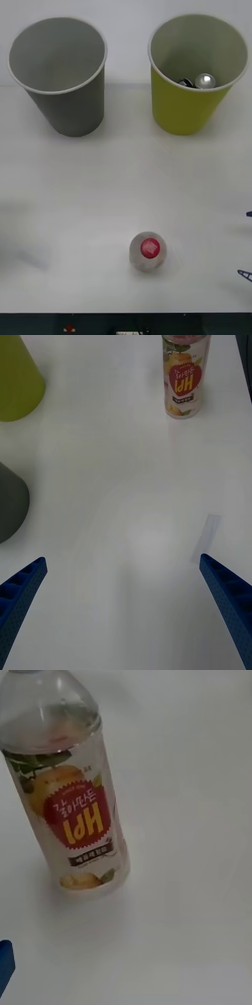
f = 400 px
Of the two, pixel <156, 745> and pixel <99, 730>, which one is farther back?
pixel <156, 745>

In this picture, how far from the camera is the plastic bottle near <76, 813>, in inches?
10.6

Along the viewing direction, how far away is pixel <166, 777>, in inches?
17.1

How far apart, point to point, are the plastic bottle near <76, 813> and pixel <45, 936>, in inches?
4.0

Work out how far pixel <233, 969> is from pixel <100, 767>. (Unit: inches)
6.4

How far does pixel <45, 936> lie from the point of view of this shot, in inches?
12.0

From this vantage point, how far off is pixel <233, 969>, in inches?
10.4

